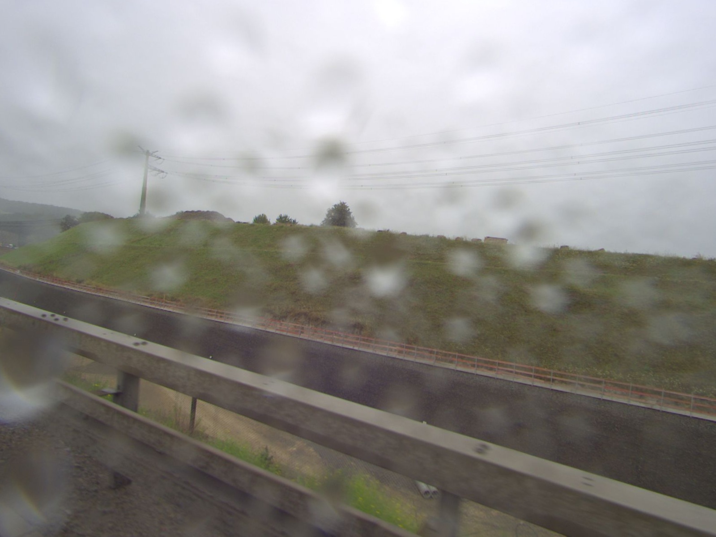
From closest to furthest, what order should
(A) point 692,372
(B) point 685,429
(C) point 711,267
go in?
(B) point 685,429 → (A) point 692,372 → (C) point 711,267

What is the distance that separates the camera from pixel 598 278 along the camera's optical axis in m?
47.7

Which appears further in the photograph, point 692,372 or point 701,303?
point 701,303

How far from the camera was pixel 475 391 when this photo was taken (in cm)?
3796

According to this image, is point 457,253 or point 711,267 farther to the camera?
point 457,253

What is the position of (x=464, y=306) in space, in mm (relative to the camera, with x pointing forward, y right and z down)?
(48690, 11609, 4024)

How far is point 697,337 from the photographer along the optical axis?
38.0m

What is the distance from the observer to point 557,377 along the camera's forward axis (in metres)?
34.9

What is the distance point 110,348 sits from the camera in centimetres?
6056

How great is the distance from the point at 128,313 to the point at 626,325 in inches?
2699

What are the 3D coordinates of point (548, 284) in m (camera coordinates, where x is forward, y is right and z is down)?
(48.84, 20.65, 1.68)

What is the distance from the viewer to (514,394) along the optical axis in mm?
36398

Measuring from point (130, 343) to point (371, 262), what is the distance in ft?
129

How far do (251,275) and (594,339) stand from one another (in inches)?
1907

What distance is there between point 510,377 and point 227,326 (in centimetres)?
3509

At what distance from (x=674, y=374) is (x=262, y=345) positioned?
3957 cm

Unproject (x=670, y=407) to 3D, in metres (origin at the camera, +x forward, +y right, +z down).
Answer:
(31.17, 21.47, 9.27)

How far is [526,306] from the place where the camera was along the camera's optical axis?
152ft

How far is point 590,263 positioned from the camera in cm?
5388

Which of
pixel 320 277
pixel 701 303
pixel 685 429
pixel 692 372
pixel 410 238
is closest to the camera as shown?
pixel 685 429

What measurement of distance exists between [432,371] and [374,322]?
36.8 ft

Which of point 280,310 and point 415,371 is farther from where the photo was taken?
point 280,310

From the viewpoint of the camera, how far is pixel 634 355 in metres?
37.7
